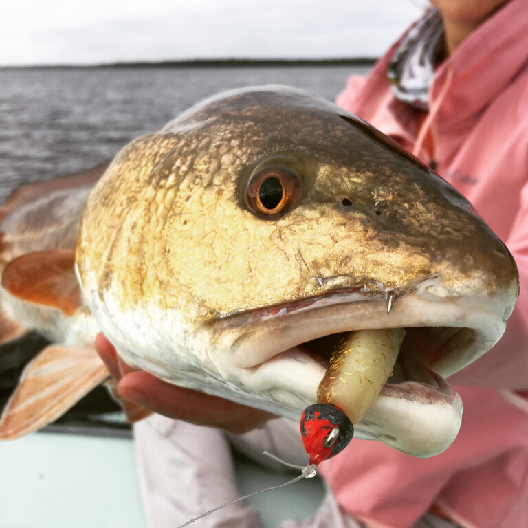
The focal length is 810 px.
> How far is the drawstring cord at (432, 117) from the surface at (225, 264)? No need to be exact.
around 35 cm
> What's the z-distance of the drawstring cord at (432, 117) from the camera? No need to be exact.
around 60 cm
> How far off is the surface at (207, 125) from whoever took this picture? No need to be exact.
around 35 cm
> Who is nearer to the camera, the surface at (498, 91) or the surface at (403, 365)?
the surface at (403, 365)
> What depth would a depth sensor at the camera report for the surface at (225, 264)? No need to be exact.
around 30 cm
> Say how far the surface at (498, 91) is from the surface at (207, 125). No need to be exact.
around 31 cm
